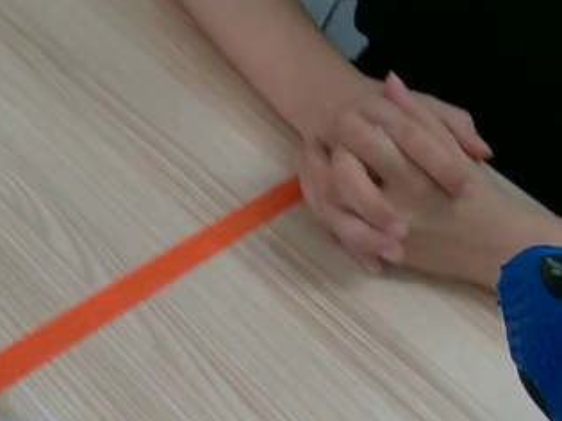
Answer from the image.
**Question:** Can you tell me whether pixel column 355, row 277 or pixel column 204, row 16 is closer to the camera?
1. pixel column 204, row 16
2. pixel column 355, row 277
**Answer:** 2.

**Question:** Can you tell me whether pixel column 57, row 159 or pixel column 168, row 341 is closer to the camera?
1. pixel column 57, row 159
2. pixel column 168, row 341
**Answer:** 2.

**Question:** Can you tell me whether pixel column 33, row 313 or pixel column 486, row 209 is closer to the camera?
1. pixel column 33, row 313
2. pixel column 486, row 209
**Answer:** 1.

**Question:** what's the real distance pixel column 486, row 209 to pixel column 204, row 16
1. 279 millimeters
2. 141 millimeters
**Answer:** 1.

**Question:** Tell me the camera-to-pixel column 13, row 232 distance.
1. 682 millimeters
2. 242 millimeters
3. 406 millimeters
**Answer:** 3.

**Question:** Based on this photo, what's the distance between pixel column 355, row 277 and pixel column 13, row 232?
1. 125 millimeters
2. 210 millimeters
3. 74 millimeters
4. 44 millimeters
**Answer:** 2.

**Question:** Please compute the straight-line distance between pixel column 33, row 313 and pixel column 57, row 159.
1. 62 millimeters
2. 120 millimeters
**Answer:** 2.

